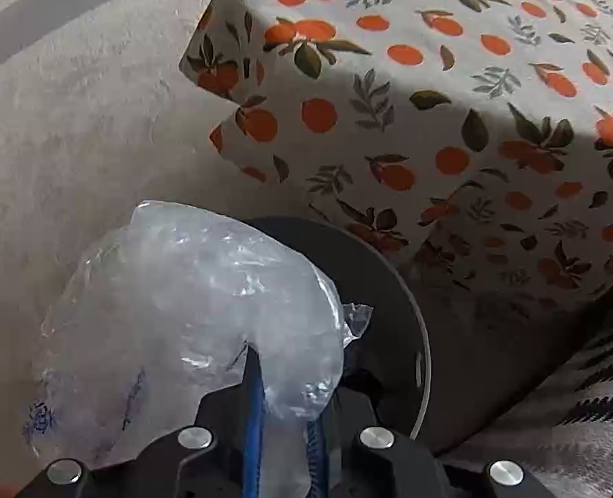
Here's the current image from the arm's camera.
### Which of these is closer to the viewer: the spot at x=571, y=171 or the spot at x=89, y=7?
the spot at x=571, y=171

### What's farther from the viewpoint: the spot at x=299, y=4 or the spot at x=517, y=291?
the spot at x=517, y=291

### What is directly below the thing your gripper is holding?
A round dark bin

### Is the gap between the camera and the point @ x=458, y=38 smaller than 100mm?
no

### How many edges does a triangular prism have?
Nine edges

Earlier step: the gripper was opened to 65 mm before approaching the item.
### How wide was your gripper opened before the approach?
65 mm

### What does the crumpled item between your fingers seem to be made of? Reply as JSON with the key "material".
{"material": "clear plastic"}

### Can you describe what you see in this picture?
A gripper holds a crumpled clear bag with blue printing over a round dark bin, beside a pale fabric printed with orange fruit and leaves.

